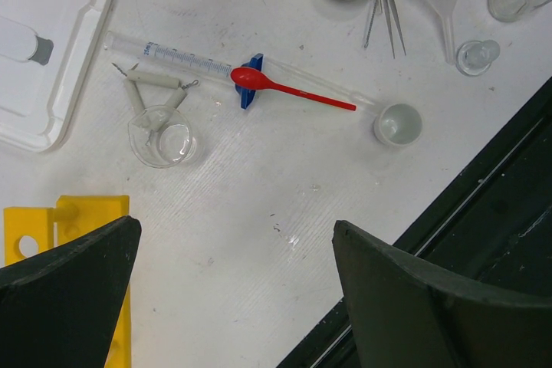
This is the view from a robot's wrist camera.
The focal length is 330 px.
1. The graduated tube gets reached by a sideways scan starting at the image centre if the scan goes which way, right or left?
left
2. Which side edge, left or right, could the graduated tube reach only after the longer sideways trip?
right
3. If this picture were projected onto a translucent screen, which side would the yellow tube rack seen at x=68, y=230 be on for someone watching from behind it: right or left?
right
